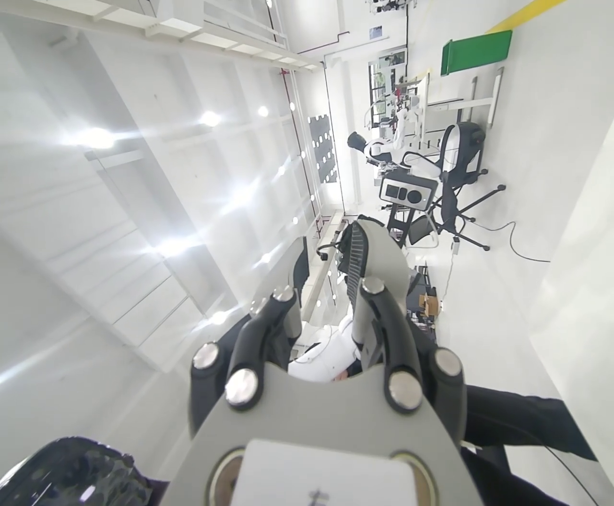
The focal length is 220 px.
Query: nearer the camera? the spot at column 120, row 28 or the spot at column 296, row 173
1. the spot at column 296, row 173 2. the spot at column 120, row 28
Result: 2
Query: Which is closer: the spot at column 145, row 92, the spot at column 238, row 161?
1. the spot at column 238, row 161 2. the spot at column 145, row 92
Result: 2
Query: From the camera's viewpoint, is the spot at column 512, row 337 closer in than the spot at column 225, row 113?
1. Yes 2. No
Result: 1
Query: Can you estimate how far the spot at column 120, row 28 is from the spot at column 136, row 233?
1. 4.16 m 2. 2.44 m
Result: 1
